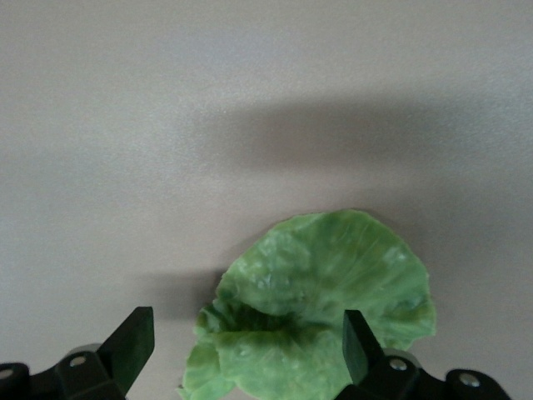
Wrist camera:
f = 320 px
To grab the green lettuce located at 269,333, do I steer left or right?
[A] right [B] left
A
